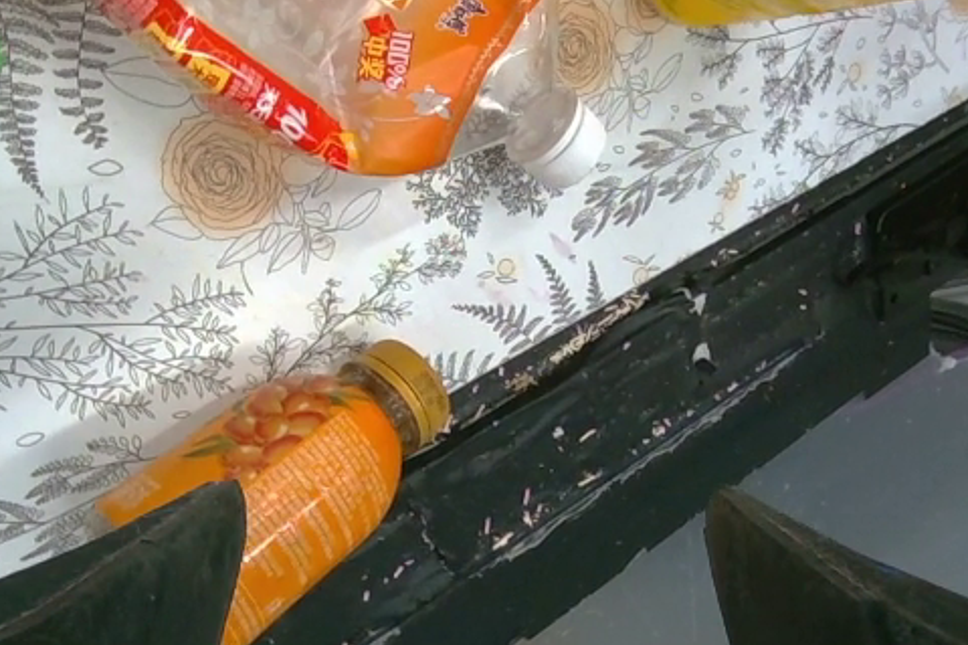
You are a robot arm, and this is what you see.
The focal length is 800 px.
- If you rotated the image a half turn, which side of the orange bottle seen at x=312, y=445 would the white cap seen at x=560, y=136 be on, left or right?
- left
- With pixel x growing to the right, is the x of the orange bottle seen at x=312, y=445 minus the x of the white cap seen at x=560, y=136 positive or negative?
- negative
